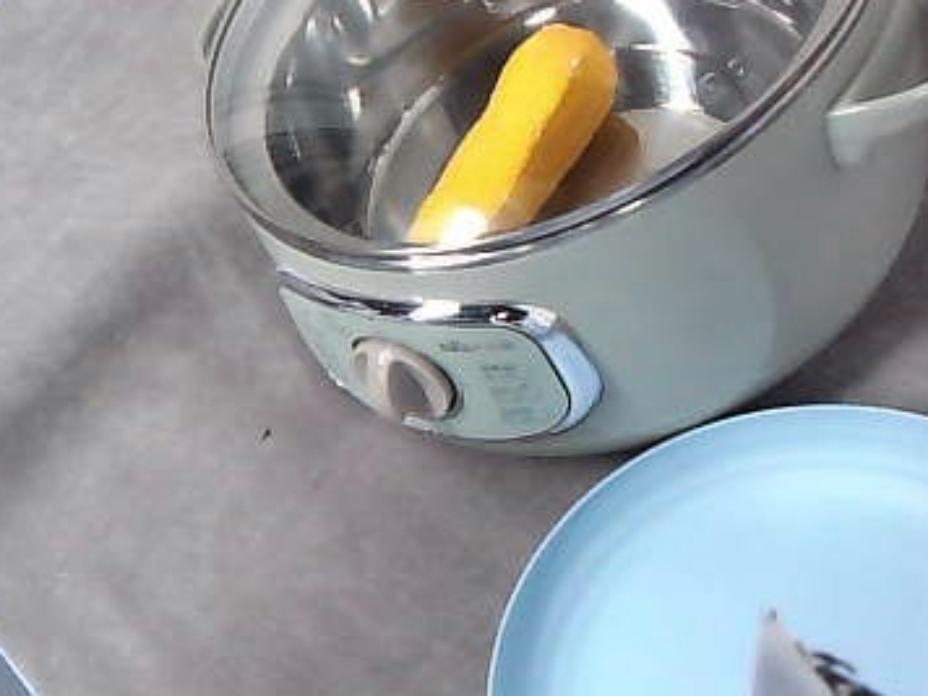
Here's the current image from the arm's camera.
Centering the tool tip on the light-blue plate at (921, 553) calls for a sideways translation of 18.1 centimeters to the right.
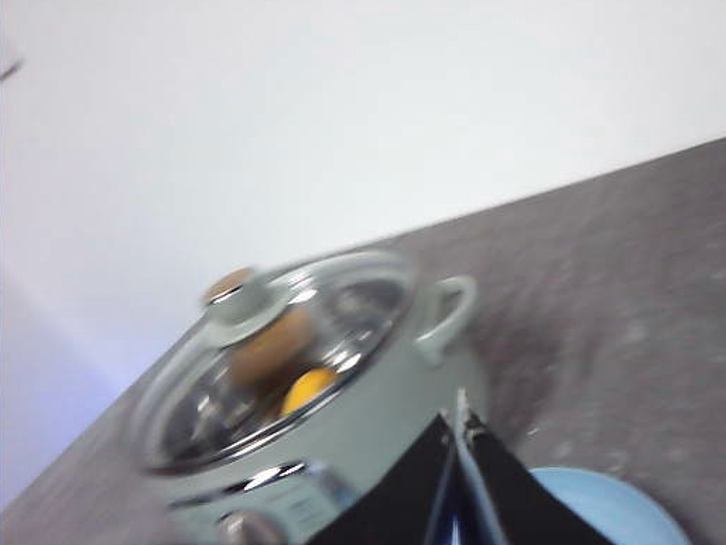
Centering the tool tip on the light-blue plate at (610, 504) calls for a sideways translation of 8.9 centimeters to the right.
